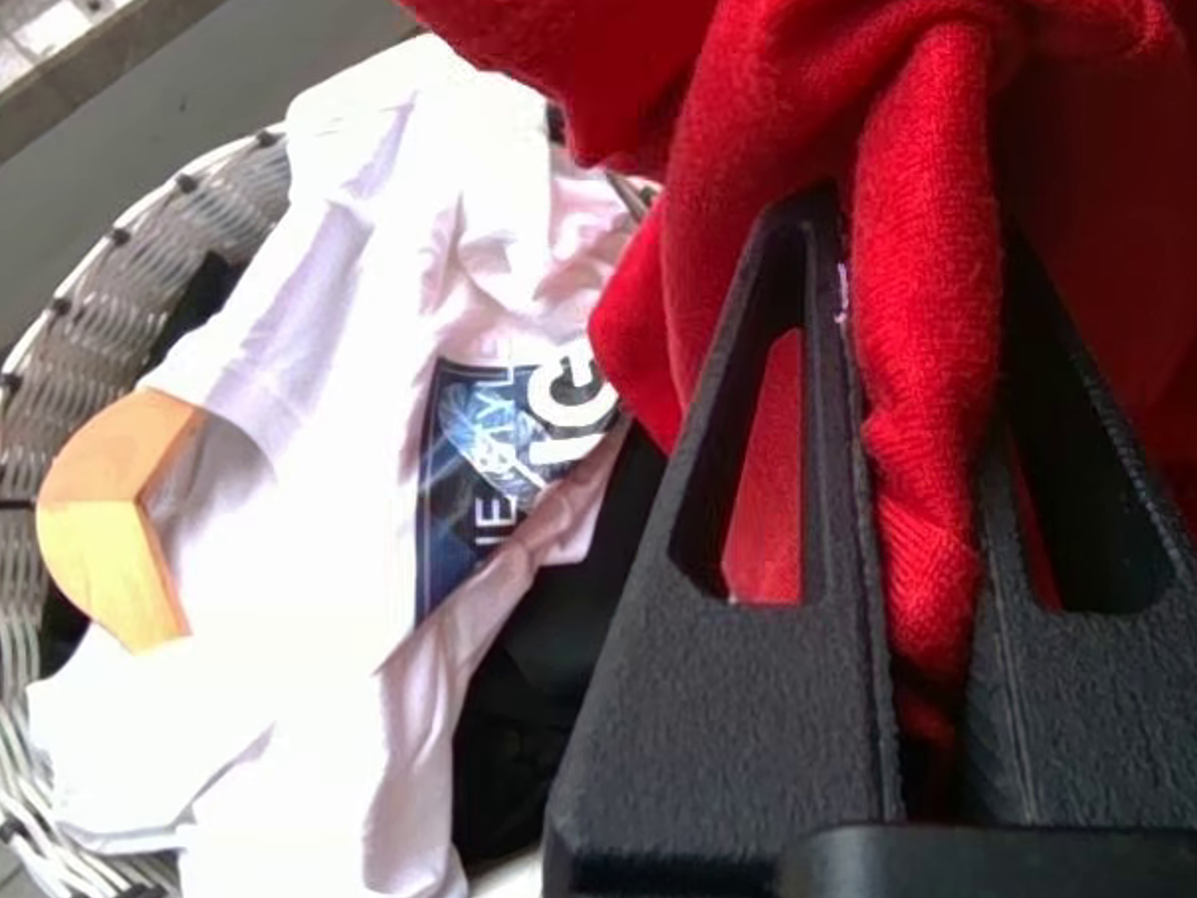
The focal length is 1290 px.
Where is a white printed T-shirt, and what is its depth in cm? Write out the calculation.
Pixel: (369, 419)
Endpoints: (106, 408), (561, 564)
Apparent span = √((561 − 106)² + (564 − 408)²) = 481 px
Actual span ≈ 21.0 cm
Depth = focal length × actual span ÷ apparent span = 1290 × 21.0 ÷ 481 = 56.3 cm
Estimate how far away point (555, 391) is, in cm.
58.0
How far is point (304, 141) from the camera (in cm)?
59.8
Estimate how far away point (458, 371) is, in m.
0.579
